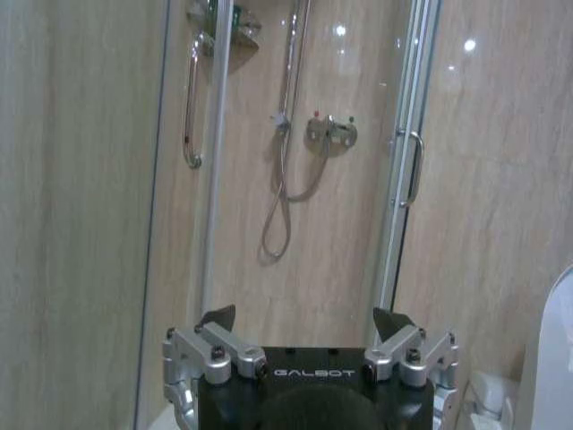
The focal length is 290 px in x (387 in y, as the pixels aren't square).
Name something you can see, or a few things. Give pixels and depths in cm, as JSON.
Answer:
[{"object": "shower hose", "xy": [285, 170], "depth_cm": 115.9}]

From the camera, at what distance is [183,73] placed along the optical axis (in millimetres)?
1055

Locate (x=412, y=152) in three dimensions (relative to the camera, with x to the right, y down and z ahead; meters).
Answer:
(0.315, -0.128, 0.751)

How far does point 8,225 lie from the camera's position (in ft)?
1.880

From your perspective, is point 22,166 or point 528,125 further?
point 528,125

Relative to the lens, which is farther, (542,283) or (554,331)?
(542,283)

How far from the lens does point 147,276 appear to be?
98.8 centimetres

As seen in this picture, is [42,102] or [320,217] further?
[320,217]

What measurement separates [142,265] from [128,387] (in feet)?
1.027

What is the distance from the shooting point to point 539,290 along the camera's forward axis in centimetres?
106.0

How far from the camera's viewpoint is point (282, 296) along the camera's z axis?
1169 millimetres

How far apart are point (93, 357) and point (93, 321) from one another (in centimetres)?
8.3

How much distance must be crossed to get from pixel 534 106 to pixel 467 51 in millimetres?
279

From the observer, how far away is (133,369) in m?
0.982

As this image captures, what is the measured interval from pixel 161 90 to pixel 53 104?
0.362 meters

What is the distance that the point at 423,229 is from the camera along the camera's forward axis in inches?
43.12

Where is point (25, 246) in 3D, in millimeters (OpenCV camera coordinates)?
(-555, 43, 608)

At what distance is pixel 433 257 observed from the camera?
42.98 inches
